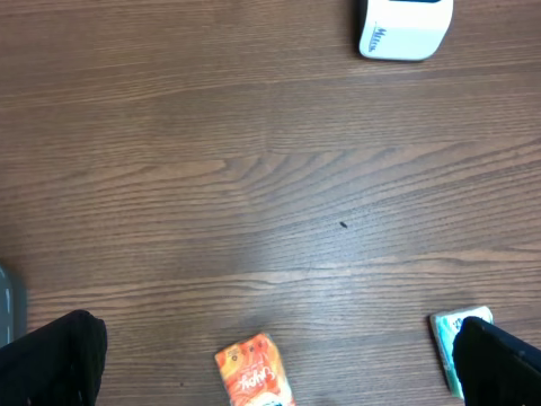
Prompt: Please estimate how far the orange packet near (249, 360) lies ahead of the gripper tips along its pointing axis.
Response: ~6.2 inches

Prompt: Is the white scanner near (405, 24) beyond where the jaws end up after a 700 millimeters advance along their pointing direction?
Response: no

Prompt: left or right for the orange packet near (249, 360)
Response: left

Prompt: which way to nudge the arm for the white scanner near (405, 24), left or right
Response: right

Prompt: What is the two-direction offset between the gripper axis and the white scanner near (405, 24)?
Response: 5.3 inches right; 2.9 inches up

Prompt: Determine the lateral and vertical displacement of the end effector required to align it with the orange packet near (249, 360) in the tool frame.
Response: 0.9 inches left; 7.6 inches down

